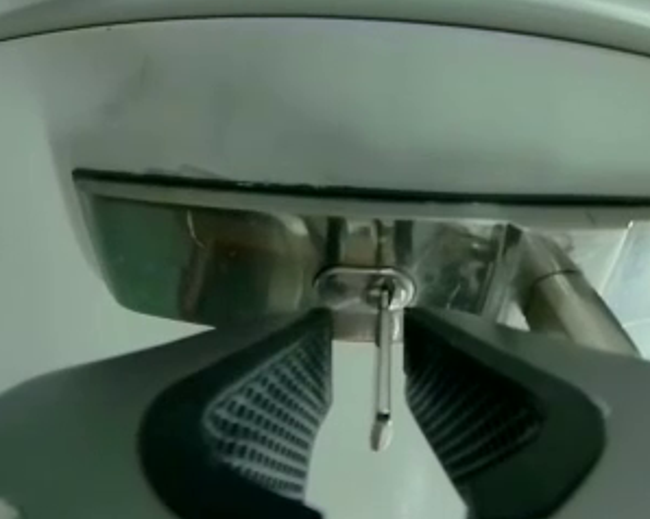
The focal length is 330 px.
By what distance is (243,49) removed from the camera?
9.0 centimetres

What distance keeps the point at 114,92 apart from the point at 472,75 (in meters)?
0.126

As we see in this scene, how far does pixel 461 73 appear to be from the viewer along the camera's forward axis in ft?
0.257

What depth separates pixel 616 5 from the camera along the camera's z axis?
2.16 inches

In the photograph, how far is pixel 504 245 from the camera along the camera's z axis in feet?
0.363

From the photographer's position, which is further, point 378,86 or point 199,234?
point 199,234

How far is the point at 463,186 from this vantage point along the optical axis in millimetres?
101

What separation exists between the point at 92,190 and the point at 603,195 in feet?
0.657

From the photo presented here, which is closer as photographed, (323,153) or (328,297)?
(323,153)

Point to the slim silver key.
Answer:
(384, 373)

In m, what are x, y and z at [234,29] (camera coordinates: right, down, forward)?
(-0.033, -0.074, 0.090)

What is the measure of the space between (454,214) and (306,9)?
0.085 metres

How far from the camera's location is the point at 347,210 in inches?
4.37

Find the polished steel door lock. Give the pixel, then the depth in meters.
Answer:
(173, 256), 0.132 meters

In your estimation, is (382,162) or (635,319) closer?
(382,162)

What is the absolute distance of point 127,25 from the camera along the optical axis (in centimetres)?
8.9

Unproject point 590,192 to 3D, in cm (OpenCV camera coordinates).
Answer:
(9.5, -1.8, 9.5)

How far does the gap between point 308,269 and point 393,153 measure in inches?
2.10

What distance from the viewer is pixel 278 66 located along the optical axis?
0.300 ft
